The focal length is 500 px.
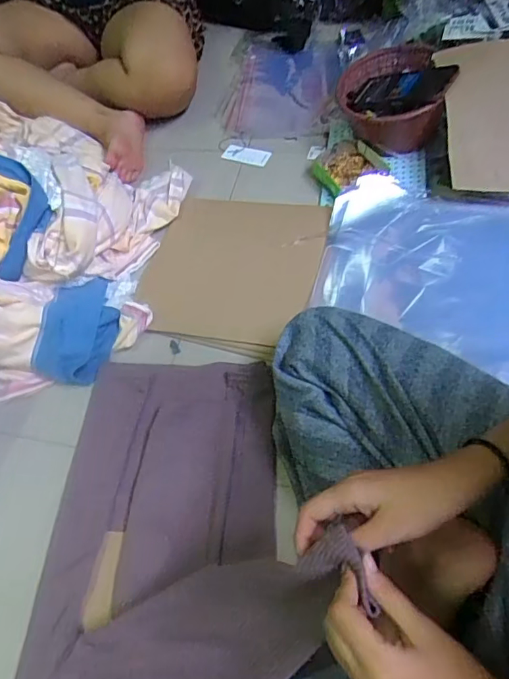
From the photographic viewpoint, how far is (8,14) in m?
0.974

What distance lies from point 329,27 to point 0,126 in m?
0.702

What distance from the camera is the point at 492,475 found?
0.329m

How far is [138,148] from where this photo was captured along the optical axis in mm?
932

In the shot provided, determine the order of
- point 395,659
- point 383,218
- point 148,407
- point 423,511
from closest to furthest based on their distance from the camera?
1. point 395,659
2. point 423,511
3. point 148,407
4. point 383,218

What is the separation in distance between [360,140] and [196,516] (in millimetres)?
638

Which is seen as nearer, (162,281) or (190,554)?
(190,554)

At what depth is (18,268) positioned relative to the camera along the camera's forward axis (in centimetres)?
73.5

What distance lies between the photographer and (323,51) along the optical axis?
3.463 ft

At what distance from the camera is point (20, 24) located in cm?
100.7

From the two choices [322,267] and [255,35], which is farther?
[255,35]

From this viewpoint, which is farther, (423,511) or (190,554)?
(190,554)

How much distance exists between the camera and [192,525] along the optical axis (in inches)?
21.87

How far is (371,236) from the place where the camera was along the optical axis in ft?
2.380

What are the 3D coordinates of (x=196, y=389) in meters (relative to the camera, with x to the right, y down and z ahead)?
(-0.076, 0.066, 0.655)

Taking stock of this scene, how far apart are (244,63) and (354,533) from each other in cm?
103.5

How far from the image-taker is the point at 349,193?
29.60 inches

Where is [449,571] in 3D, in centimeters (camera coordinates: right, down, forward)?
(15.9, 18.9, 40.5)

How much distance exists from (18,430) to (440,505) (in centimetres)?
56.5

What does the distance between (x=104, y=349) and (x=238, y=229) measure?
302 mm

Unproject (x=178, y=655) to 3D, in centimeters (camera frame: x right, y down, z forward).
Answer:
(-7.1, 29.5, 46.4)

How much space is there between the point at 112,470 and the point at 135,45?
0.787 m

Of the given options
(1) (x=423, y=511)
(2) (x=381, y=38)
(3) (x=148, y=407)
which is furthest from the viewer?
(2) (x=381, y=38)
